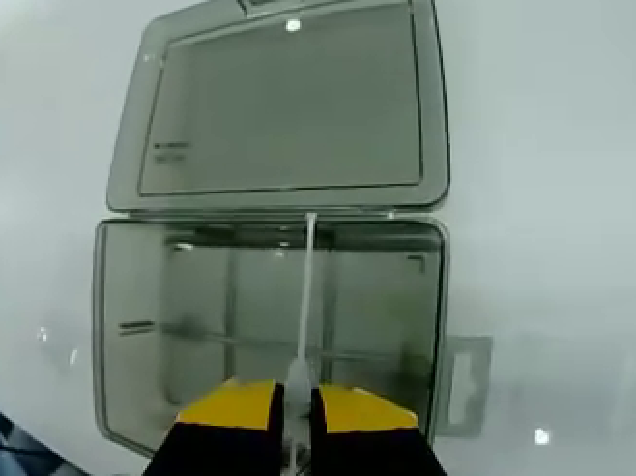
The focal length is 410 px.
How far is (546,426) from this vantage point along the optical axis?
5.81 inches

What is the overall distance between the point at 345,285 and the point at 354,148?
6.2cm

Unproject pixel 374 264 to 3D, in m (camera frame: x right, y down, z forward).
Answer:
(0.025, 0.012, 0.179)

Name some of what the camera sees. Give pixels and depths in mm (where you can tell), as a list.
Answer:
- tray (178, 322): 214 mm
- divider (300, 372)

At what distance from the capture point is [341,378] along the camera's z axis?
7.13 inches

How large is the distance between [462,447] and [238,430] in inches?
4.89

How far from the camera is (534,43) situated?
0.519 ft

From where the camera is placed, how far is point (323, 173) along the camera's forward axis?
162mm

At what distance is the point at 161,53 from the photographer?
0.661ft

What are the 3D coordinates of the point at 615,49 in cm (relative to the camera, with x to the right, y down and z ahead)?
(14.6, -8.6, 14.2)

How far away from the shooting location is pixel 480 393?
0.160 meters

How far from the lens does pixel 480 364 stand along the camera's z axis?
0.161 meters

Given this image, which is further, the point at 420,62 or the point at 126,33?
the point at 126,33

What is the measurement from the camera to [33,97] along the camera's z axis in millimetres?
296

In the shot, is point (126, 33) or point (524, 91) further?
point (126, 33)

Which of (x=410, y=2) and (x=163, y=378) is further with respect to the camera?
(x=163, y=378)

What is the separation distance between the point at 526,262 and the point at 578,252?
0.97 inches

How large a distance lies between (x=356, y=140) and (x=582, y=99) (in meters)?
0.108
